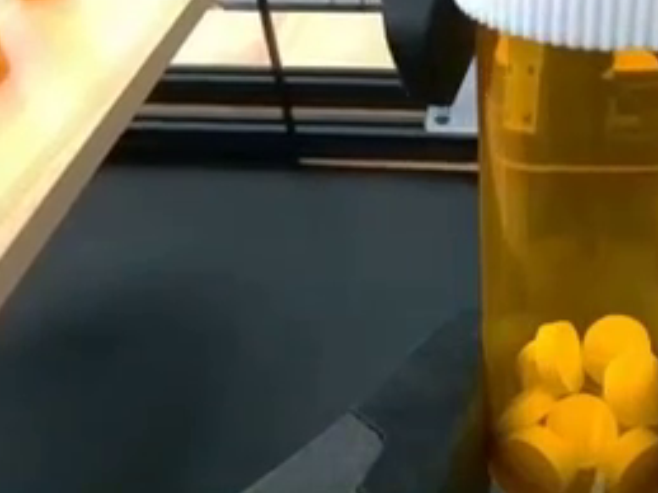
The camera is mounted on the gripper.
Could you tell me how far apart pixel (x=217, y=143) and pixel (x=219, y=318) really are? Answer: 0.135 meters
Checking: how far is pixel (x=397, y=476) from my camera right now? Answer: 0.066 meters
Say the depth of pixel (x=415, y=341). Answer: 0.400 meters
By how much does the camera's distance to pixel (x=217, y=143) exceed its distance to pixel (x=219, y=318)? Answer: 0.090 meters
Compute the norm of the vector from pixel (x=514, y=387) to pixel (x=415, y=341). Answer: 0.322 meters
Pixel (x=59, y=313) — depth? Answer: 0.455 meters
